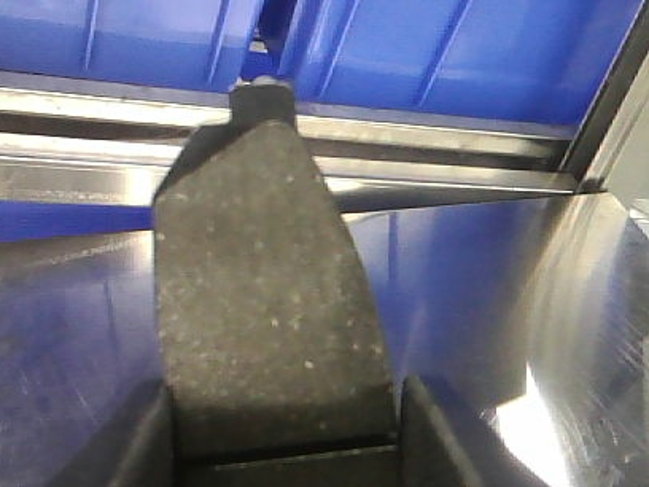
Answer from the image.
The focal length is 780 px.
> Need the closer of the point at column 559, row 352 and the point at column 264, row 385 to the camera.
point at column 264, row 385
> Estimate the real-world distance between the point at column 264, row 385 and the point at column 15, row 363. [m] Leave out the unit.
0.421
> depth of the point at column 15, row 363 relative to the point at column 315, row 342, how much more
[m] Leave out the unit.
0.373
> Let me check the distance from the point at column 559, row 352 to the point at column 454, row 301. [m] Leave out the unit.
0.082
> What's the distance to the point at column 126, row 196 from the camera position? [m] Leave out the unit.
0.603
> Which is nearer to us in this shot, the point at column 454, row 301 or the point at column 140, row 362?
point at column 140, row 362
